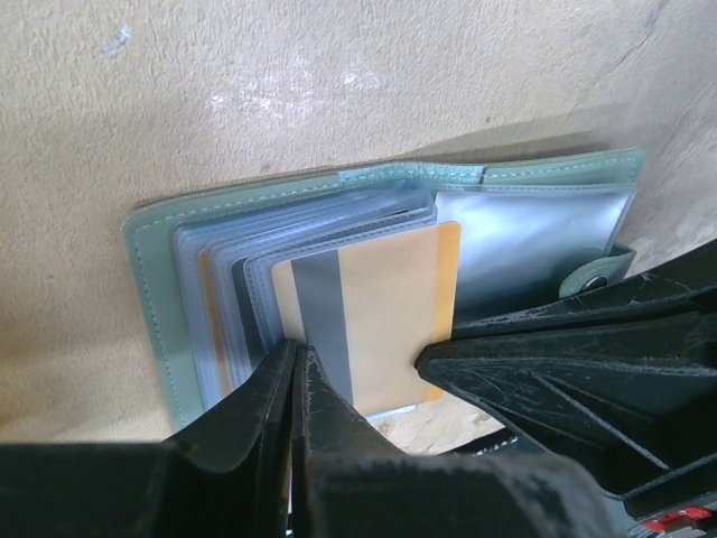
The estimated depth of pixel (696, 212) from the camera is 9 inches.
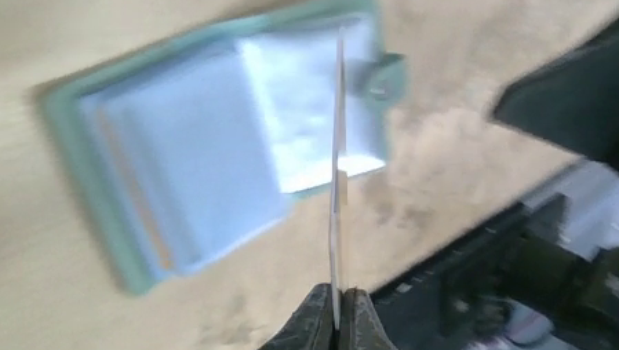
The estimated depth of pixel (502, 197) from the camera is 20 inches.
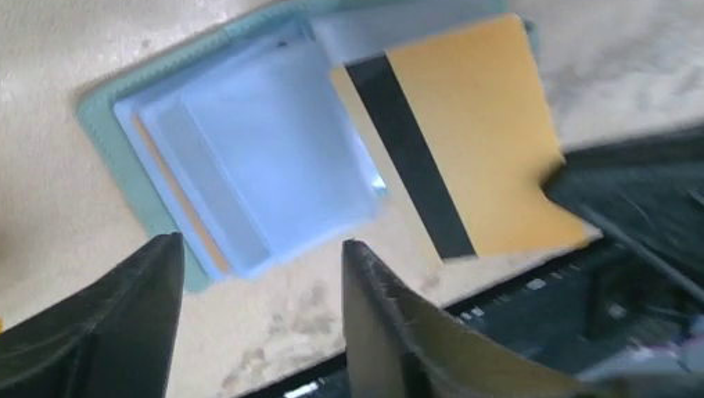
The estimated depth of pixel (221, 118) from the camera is 8 inches.
